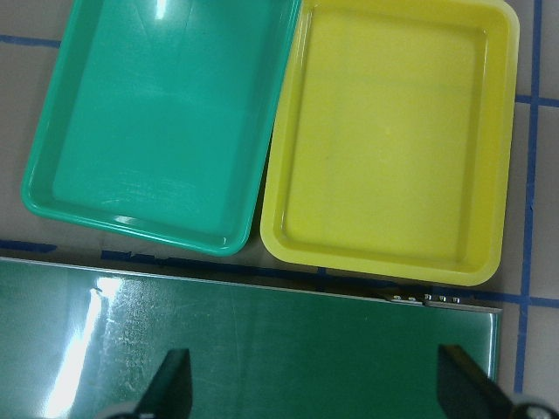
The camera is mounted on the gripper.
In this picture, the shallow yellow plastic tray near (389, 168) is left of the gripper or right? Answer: right
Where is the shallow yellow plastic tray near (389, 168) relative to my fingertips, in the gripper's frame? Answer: 11.1 centimetres right, 7.1 centimetres up and 31.8 centimetres forward
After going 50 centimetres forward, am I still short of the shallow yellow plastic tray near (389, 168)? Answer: no
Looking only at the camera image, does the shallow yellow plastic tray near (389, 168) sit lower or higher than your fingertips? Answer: higher
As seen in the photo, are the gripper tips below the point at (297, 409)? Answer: no
